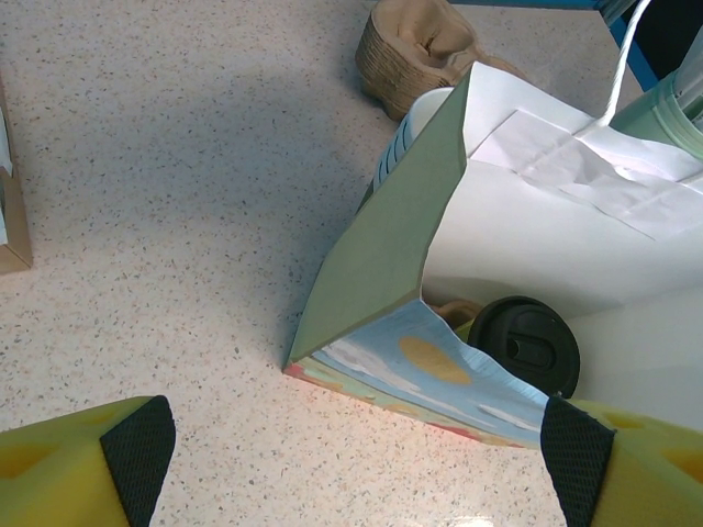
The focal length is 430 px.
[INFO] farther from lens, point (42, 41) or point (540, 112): point (42, 41)
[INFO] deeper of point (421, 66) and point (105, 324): point (421, 66)
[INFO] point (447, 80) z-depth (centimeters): 41.3
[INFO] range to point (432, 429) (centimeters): 39.5
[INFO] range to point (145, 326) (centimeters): 35.1
